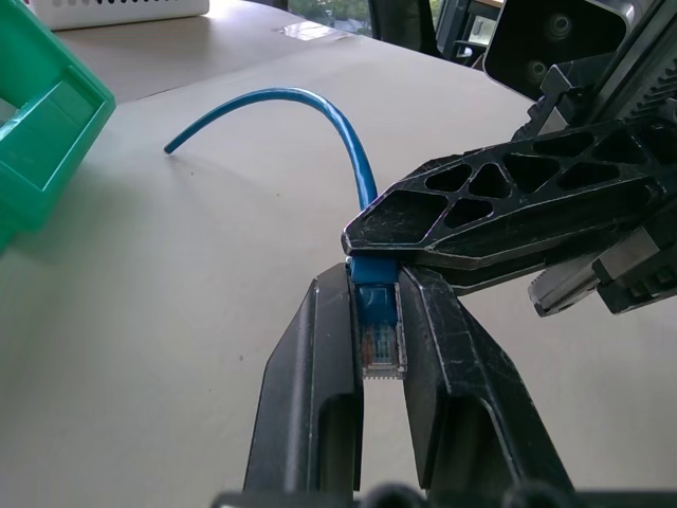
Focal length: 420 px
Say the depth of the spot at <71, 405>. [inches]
4.9 inches
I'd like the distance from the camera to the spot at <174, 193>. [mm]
217 millimeters
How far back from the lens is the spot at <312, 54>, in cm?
45.8 centimeters
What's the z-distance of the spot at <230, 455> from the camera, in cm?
12.1 centimeters
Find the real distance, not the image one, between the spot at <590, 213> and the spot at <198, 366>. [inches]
4.9 inches
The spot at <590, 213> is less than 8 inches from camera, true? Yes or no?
Yes
